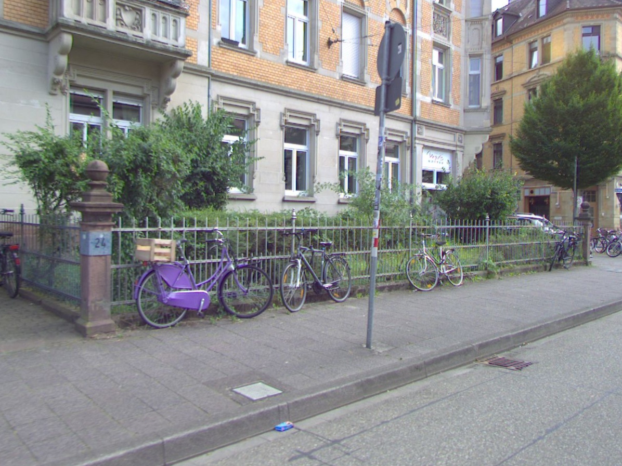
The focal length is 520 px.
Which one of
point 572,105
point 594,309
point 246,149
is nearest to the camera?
point 594,309

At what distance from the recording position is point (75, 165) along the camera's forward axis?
823 centimetres

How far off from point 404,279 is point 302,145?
307 inches

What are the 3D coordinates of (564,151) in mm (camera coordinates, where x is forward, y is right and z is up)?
(23351, 10986, 3422)

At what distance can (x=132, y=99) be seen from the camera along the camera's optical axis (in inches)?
478

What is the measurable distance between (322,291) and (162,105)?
22.8ft

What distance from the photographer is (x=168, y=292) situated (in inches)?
234

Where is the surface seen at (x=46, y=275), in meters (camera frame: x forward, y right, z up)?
(6.86, -3.64, -0.57)

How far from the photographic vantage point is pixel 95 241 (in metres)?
5.47

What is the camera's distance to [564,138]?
76.5 feet

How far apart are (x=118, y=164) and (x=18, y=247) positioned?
8.05 ft

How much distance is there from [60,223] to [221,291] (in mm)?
2271

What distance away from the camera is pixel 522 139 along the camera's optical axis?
81.9ft

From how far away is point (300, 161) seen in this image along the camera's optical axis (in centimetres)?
1755

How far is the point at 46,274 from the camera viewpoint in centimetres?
686

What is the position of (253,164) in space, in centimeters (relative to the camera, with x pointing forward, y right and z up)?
(1479, -168, 191)

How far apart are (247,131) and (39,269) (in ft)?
28.4

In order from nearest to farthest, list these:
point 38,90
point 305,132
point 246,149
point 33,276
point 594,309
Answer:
point 33,276, point 594,309, point 38,90, point 246,149, point 305,132

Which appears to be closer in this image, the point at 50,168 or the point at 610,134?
the point at 50,168

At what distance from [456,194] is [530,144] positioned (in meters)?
9.12

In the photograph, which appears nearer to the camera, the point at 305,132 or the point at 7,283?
the point at 7,283

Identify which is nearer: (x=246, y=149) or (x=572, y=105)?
(x=246, y=149)

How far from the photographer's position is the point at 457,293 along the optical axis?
924 centimetres
